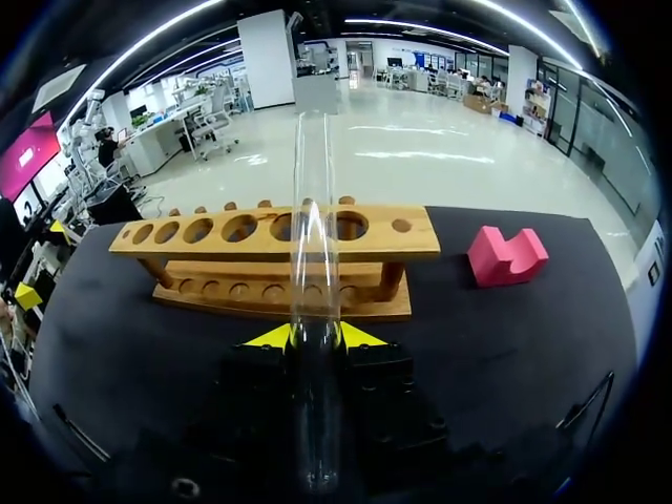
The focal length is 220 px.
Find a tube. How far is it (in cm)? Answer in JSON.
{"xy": [316, 309], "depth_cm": 8.9}
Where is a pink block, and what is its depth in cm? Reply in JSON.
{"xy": [500, 261], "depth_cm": 13.8}
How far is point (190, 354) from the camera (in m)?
0.145
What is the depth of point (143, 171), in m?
2.459
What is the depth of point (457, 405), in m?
0.102
